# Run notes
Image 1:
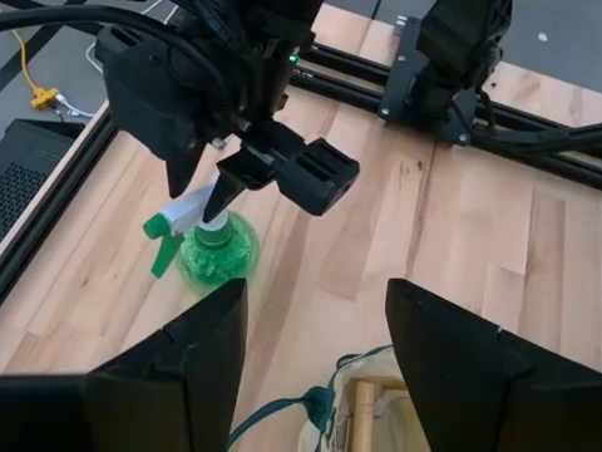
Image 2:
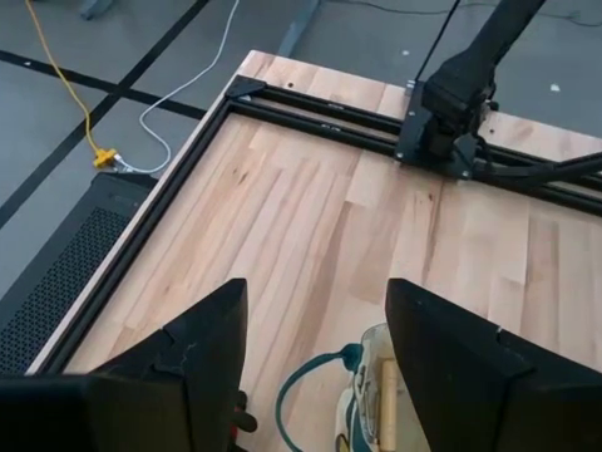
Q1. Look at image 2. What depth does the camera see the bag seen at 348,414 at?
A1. around 14.6 inches

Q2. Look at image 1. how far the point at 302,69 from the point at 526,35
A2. around 78.7 inches

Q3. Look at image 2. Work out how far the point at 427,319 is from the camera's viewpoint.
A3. around 3.2 inches

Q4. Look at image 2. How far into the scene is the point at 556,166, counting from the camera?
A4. around 24.4 inches

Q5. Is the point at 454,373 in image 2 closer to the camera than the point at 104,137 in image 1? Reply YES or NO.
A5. YES

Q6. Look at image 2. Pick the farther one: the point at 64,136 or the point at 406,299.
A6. the point at 64,136

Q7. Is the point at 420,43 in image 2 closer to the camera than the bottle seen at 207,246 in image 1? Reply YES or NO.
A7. NO

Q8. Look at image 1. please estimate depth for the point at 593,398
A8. around 1.8 inches

